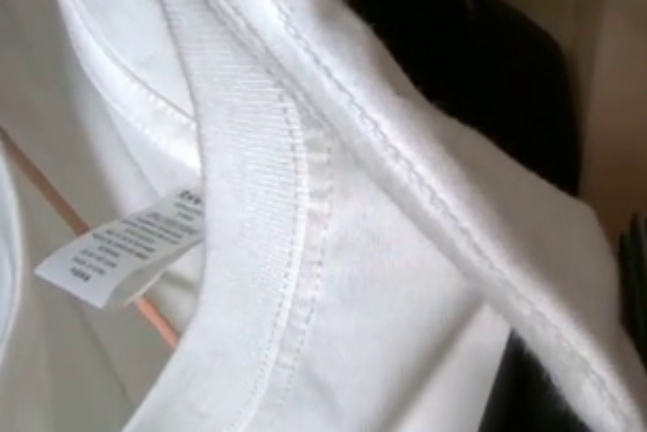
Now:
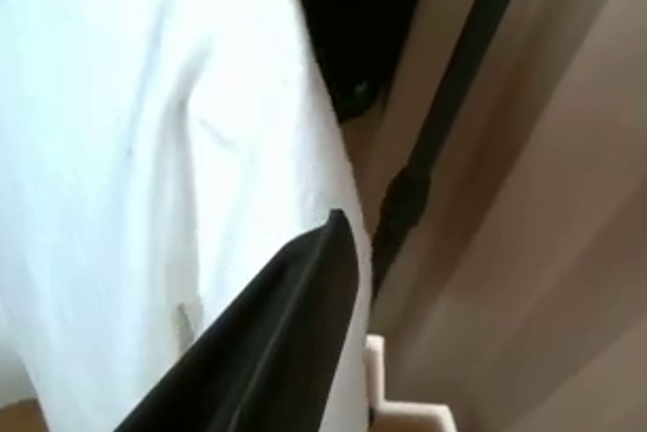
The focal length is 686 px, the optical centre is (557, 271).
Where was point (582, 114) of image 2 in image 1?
out of view
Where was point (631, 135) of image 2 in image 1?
out of view
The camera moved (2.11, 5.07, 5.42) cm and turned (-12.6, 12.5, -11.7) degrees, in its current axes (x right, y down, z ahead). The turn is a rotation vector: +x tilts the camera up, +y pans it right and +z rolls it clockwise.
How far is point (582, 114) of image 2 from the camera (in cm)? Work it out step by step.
Match in image 1: out of view, so can't triangulate
Depth by eye ≈ 72.2 cm
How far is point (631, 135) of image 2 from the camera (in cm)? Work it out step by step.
Match in image 1: out of view, so can't triangulate
Depth by eye ≈ 70.4 cm
